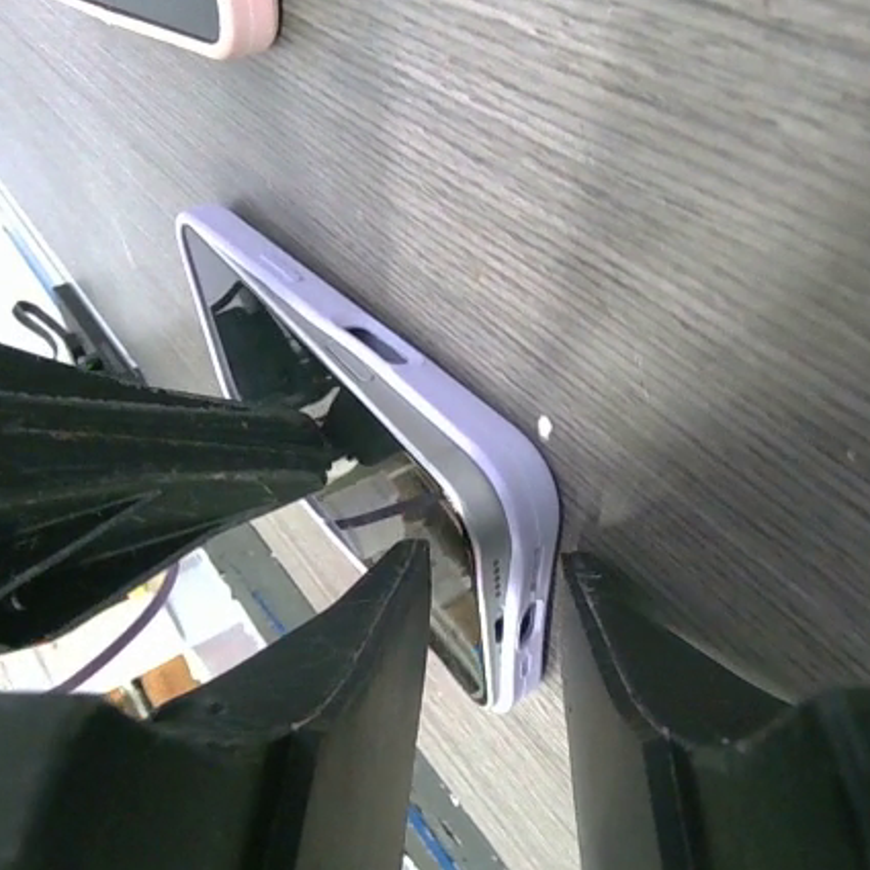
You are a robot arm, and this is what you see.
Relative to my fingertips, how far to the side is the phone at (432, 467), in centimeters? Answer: left: 1.0
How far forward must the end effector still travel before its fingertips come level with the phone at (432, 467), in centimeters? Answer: 0.8
